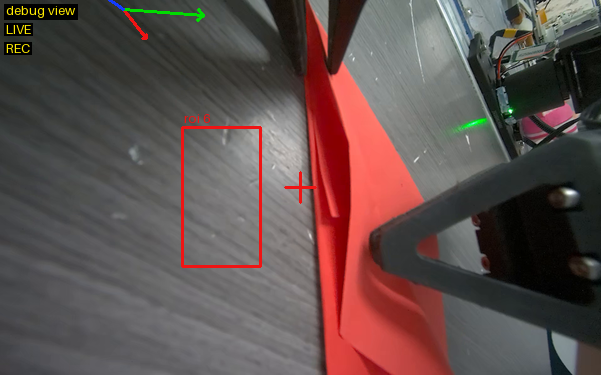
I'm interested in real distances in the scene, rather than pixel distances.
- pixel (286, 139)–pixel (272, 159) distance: 0.011m
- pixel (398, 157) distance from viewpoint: 0.131m
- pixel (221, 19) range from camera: 0.076m
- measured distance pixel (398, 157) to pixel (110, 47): 0.133m
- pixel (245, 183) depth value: 0.072m
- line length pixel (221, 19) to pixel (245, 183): 0.057m
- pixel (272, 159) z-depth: 0.079m
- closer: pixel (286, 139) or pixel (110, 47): pixel (110, 47)
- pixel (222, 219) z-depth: 0.065m
